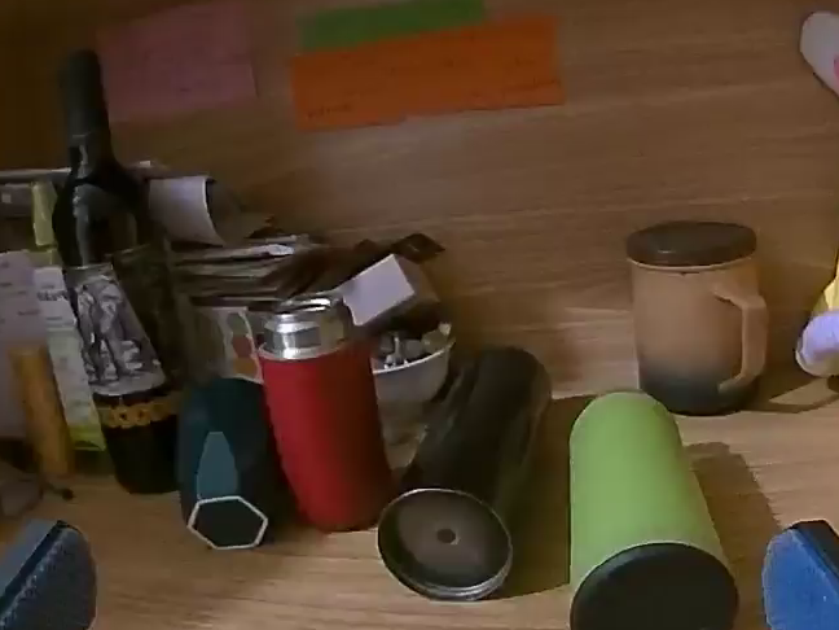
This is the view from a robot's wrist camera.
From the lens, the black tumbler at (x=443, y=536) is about 36.5 cm away.
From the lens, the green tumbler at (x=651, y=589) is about 27.9 cm away.
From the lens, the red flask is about 41.6 cm away.
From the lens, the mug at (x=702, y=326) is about 48.9 cm away.
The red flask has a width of 5.9 cm.
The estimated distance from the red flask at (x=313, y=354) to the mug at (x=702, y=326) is 24.5 cm.
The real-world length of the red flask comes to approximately 13.1 cm.
